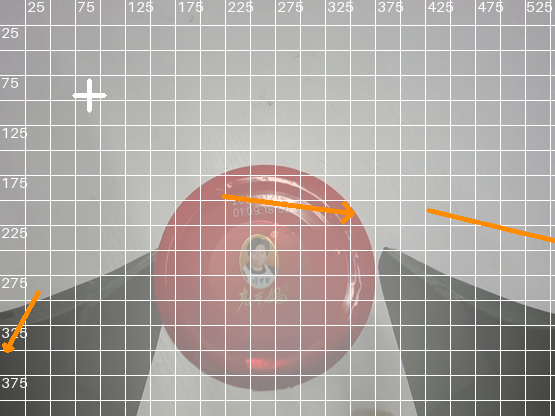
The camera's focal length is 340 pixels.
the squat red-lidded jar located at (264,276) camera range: 9 cm
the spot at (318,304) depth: 9 cm
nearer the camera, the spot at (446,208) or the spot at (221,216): the spot at (221,216)
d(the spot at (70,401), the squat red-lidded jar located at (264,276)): 5 cm
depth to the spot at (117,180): 24 cm
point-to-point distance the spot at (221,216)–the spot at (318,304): 4 cm
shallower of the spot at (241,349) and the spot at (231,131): the spot at (241,349)
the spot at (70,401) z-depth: 8 cm
